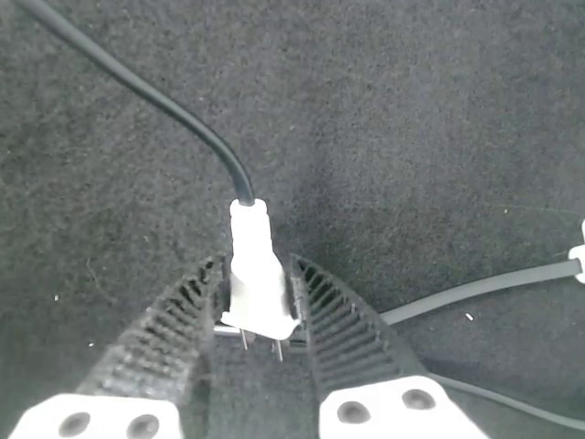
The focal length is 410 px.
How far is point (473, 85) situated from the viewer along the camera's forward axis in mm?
154

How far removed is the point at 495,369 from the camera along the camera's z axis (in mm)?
154

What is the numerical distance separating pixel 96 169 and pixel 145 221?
0.027 m

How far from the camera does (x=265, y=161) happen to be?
159 millimetres

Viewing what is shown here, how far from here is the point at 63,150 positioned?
159mm

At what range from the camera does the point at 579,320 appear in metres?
0.152

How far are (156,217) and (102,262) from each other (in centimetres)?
2.8

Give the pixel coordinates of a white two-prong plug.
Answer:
(256, 288)

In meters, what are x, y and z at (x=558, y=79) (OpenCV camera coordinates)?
(0.099, -0.049, 0.152)

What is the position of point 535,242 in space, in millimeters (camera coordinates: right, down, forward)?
(91, 11, 153)

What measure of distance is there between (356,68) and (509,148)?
64 mm

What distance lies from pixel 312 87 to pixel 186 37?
51 millimetres

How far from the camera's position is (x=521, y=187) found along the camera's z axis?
6.05 inches

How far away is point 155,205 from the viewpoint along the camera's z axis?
0.521 ft

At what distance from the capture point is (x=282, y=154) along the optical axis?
0.158m
